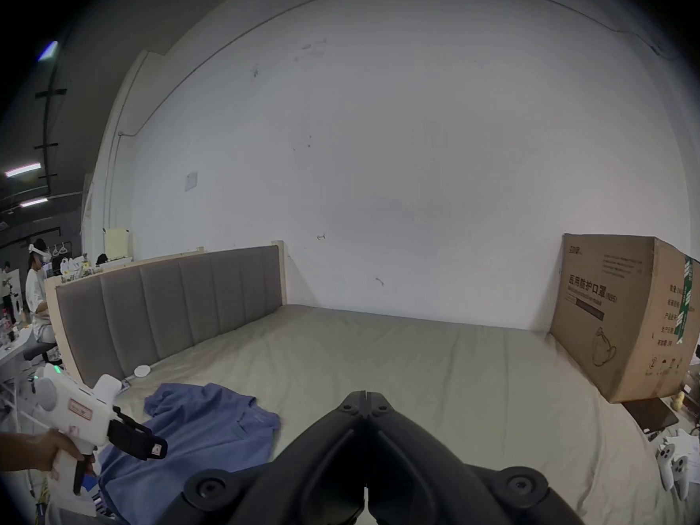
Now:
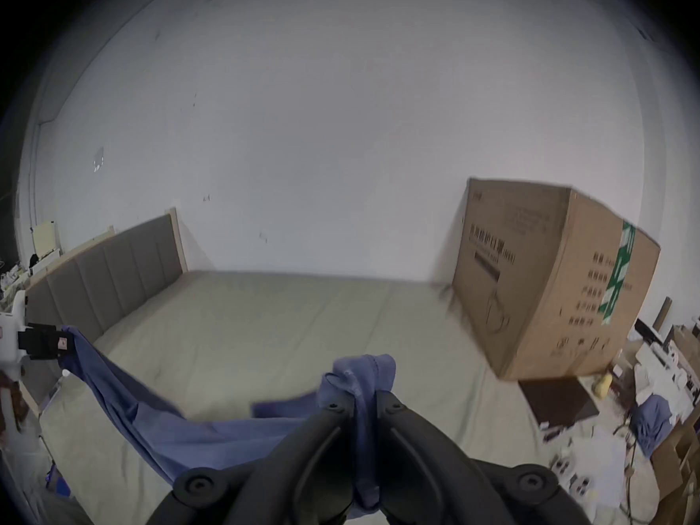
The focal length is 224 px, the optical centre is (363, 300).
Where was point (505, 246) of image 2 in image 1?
[606, 289]
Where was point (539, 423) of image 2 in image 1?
[643, 429]
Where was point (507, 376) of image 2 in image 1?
[615, 399]
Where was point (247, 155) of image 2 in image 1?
[368, 199]
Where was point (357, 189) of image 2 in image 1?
[474, 241]
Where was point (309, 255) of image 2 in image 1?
[425, 301]
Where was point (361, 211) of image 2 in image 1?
[477, 262]
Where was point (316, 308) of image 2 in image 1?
[448, 349]
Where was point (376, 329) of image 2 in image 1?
[509, 367]
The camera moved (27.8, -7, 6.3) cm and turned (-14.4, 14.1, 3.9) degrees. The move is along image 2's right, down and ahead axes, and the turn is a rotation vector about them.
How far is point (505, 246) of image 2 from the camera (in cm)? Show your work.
In image 1: (606, 289)
Lens distortion: too large to triangulate
Depth by eye ≈ 55.2 cm
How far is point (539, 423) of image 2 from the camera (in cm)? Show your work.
In image 1: (643, 429)
Lens distortion: too large to triangulate
Depth by eye ≈ 37.1 cm
